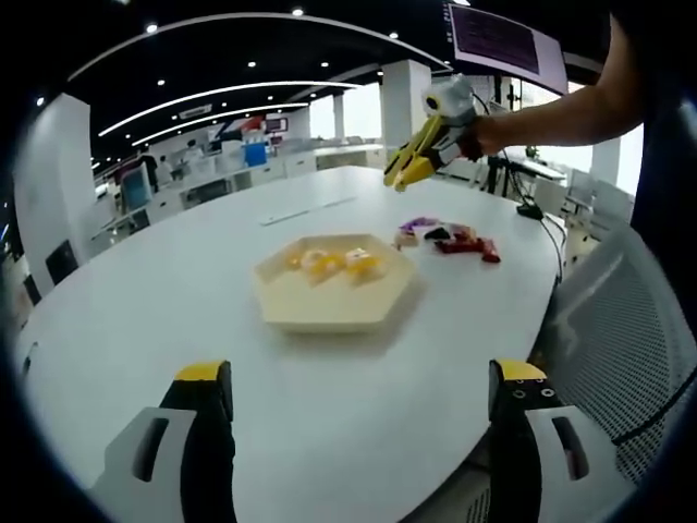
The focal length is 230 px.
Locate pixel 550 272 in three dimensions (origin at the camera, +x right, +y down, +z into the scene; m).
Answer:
(0.350, 0.015, 0.310)

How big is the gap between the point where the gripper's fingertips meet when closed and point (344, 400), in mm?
85

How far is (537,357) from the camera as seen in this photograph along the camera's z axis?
7.15 inches

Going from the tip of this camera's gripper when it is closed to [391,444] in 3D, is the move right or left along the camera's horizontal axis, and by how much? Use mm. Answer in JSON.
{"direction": "right", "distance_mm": 29}

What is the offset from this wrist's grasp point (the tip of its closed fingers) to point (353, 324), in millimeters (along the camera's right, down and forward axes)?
(-2, 6, 90)

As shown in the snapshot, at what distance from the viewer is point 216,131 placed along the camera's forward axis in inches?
191.62

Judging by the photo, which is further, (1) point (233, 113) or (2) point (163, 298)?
(1) point (233, 113)

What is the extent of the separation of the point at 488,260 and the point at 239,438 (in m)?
0.420

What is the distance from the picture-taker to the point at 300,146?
12.592 feet

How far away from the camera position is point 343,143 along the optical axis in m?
4.388

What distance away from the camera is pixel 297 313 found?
10.41 inches

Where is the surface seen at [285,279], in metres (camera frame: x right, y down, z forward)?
(-0.105, 0.022, 0.325)

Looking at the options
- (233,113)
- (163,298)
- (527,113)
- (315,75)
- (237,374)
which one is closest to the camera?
(237,374)

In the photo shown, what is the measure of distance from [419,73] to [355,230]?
187.83 inches

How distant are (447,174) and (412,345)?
505.5 cm

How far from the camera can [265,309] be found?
0.231 meters

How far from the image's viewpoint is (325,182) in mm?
934

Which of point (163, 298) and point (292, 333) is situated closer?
point (292, 333)

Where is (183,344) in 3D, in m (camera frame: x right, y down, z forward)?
(-0.222, 0.102, 0.217)

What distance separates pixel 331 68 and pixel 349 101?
1.225m

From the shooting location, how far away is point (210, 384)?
0.076 metres

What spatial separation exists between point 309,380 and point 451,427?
13.4 centimetres

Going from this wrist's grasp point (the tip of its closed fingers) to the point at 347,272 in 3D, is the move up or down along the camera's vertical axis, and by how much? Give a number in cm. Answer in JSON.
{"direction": "up", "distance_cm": 3.9}

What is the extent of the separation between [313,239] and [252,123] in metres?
6.980

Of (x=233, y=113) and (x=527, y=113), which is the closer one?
(x=527, y=113)

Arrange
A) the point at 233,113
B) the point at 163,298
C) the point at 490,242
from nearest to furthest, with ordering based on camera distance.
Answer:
the point at 163,298
the point at 490,242
the point at 233,113

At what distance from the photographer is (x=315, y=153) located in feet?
9.178
